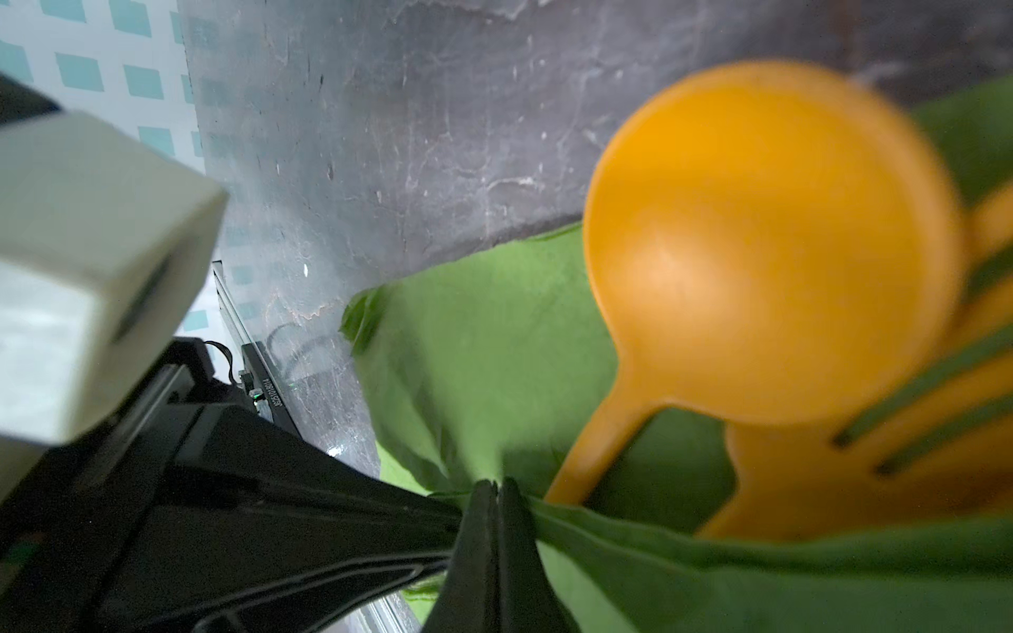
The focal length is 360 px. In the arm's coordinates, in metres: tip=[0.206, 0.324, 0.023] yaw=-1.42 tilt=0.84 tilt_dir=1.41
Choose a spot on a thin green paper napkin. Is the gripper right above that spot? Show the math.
Thin green paper napkin: at (483, 352)
Where the gripper would land: (507, 495)
Error right in the image: about -0.011 m
Error up in the image: about 0.037 m
Image right, in the arm's axes = (cos(yaw), sin(yaw)) = (cos(-1.42), sin(-1.42)) = (0.150, -0.989)
Image up, in the arm's axes = (-sin(yaw), cos(yaw)) = (0.989, 0.150)
Move = error right * image right + error up * image up = -0.011 * (0.150, -0.989) + 0.037 * (0.989, 0.150) = (0.035, 0.016) m
Goal = tip + move = (0.206, 0.324) + (0.035, 0.016) = (0.241, 0.340) m
Distance to move = sqrt(0.035^2 + 0.016^2) = 0.038 m
Lined up (within 0.02 m)? 0.038 >= 0.02, so no
